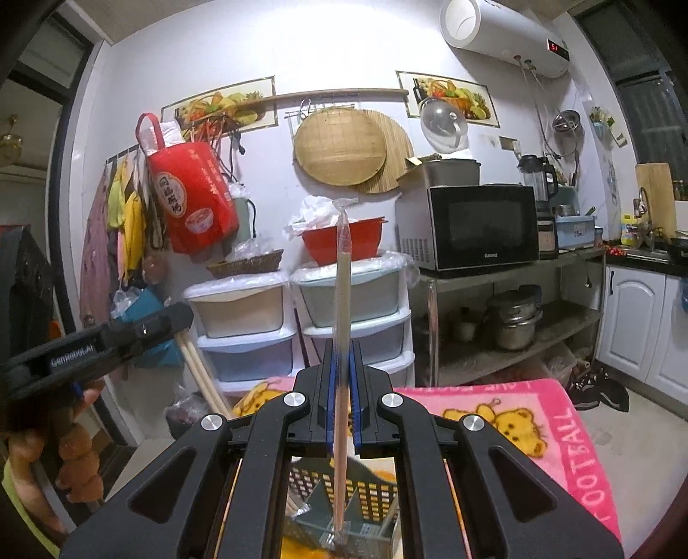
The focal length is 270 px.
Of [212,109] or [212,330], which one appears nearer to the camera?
[212,330]

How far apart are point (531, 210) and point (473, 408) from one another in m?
0.643

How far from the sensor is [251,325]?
0.767m

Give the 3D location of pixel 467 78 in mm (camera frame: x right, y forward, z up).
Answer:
(699, 1010, 1139)

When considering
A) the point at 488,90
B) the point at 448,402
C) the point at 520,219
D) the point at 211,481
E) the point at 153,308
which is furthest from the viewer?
the point at 488,90

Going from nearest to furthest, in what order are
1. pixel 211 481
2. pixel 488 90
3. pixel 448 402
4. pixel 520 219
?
pixel 211 481, pixel 448 402, pixel 520 219, pixel 488 90

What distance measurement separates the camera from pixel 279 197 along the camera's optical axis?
1.011m

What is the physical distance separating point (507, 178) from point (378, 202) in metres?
0.756

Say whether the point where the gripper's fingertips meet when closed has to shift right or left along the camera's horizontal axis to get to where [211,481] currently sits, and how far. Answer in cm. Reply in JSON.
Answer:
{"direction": "left", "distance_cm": 3.3}

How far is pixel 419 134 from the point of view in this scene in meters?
1.038

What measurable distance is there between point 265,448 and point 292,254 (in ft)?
3.330

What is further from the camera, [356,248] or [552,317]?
[552,317]

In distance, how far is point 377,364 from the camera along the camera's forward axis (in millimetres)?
816

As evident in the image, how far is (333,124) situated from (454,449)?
1.147m

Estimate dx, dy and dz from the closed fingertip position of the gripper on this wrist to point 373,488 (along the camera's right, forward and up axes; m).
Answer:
(0.036, 0.105, -0.200)

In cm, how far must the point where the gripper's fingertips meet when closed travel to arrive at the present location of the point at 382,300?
65.5

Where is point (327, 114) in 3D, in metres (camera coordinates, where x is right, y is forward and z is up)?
(-0.058, 0.954, 0.711)

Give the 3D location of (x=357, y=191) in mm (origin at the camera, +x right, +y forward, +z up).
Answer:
(67, 1031, 372)

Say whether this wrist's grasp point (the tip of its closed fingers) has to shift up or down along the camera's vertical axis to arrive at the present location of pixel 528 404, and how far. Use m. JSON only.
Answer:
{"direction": "down", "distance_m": 0.220}

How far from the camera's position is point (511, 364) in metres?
0.905

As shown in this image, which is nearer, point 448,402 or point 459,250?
point 448,402

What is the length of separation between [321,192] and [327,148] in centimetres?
18.4

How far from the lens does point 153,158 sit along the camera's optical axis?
2.010 ft

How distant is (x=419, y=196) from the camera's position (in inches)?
31.45

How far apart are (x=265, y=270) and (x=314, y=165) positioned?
0.481m

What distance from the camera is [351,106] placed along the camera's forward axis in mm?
976

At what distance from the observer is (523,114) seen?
1067 millimetres
